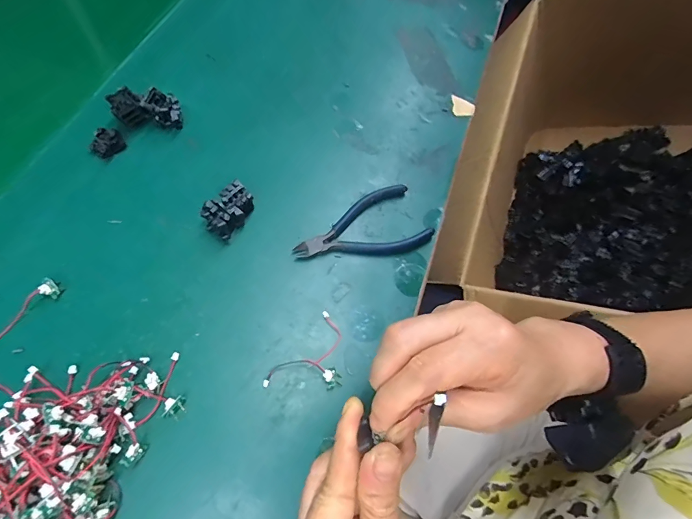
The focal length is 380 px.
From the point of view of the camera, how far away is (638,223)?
87.6 centimetres

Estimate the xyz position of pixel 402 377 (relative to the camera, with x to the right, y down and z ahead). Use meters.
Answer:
(0.029, 0.060, 0.192)

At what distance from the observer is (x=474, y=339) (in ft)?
0.639

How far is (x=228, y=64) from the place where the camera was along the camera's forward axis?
408mm

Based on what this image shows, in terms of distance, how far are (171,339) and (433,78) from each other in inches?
14.99

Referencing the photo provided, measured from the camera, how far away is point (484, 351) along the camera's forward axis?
0.191 metres

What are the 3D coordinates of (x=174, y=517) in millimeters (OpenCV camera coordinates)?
(-106, 159, 234)

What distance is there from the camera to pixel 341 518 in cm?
18.8

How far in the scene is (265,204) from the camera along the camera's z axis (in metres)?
0.334

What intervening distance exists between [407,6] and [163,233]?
16.69 inches

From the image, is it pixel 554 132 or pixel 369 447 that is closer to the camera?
pixel 369 447

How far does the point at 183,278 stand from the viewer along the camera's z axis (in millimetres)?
295

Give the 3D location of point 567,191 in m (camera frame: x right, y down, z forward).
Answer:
(0.537, -0.165, 0.920)

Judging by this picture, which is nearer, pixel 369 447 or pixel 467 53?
pixel 369 447

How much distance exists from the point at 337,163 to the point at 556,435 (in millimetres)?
282

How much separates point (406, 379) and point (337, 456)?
5.6cm

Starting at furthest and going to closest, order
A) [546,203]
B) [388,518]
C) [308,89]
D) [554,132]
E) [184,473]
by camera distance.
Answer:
[554,132] → [546,203] → [308,89] → [184,473] → [388,518]

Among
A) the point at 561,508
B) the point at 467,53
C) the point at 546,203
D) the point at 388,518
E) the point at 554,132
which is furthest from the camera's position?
the point at 554,132

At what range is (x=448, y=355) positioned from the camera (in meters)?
0.191

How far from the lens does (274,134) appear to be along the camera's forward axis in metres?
0.368

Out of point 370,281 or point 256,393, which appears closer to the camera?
point 256,393

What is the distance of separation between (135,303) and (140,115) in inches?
6.78

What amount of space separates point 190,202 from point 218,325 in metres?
0.114
